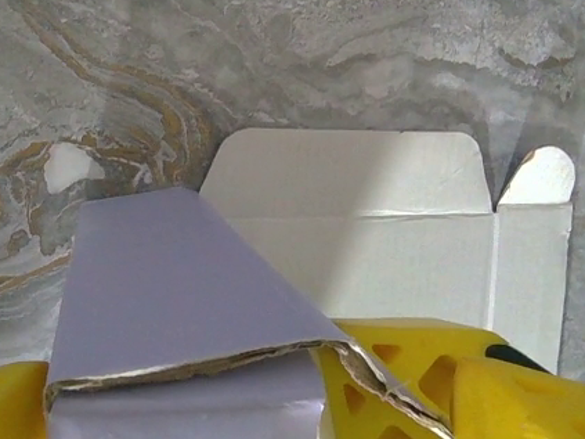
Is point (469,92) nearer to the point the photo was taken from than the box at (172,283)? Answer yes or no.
no
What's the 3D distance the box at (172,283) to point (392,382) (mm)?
Around 49 mm.
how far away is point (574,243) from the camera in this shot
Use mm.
I'd say 274 mm.
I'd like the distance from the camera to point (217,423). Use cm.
Around 7 cm.
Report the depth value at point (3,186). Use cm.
Depth: 19 cm.
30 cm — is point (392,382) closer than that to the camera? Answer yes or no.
yes
